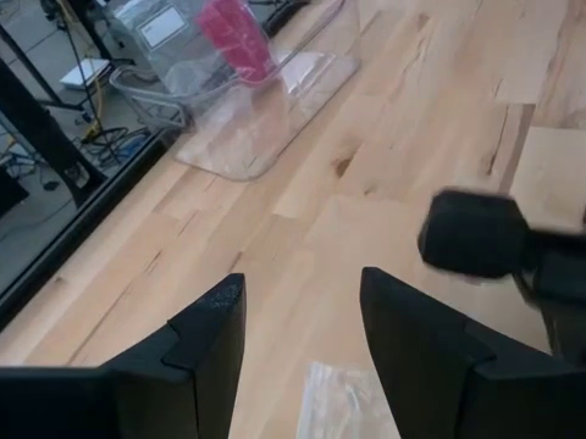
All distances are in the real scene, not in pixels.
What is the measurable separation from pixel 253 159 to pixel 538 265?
0.959ft

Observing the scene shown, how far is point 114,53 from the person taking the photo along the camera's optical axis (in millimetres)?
2893

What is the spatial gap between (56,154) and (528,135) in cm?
185.7

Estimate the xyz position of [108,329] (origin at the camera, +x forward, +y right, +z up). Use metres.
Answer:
(0.314, -0.152, -0.091)

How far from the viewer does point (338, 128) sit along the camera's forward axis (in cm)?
41.1

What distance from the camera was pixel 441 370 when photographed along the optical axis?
6.8 cm

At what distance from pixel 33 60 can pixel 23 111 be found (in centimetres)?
141.0

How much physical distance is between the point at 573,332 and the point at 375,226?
6.23 inches

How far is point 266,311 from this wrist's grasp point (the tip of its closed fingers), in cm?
18.8

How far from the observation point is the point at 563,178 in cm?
30.3

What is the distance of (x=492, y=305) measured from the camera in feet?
0.834

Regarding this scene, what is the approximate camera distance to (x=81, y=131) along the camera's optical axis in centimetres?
242.9

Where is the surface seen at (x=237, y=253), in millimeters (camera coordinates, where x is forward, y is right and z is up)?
(335, -48, -29)

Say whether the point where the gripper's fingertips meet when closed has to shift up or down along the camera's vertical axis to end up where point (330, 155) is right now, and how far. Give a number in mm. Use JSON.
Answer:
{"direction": "up", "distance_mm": 82}

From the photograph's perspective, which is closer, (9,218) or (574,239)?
(574,239)

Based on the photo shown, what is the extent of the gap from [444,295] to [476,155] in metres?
0.138

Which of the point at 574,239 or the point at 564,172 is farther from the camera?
the point at 564,172

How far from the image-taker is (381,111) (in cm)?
41.2

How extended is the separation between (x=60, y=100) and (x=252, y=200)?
2.818 metres

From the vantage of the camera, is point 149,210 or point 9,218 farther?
point 9,218

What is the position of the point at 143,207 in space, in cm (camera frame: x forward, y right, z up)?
(40.9, -15.9, 1.2)

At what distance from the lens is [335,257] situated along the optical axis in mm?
307

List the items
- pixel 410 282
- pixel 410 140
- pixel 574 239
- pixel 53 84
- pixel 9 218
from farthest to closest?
pixel 53 84
pixel 9 218
pixel 410 140
pixel 410 282
pixel 574 239

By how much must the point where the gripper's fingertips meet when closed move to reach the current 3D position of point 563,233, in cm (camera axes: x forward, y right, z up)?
(7.3, 11.8, 1.4)

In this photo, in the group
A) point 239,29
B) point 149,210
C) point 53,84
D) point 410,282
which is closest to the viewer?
point 410,282

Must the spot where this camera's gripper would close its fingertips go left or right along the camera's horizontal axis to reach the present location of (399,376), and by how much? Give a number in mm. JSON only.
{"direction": "right", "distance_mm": 19}

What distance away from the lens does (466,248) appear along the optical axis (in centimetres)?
17.5
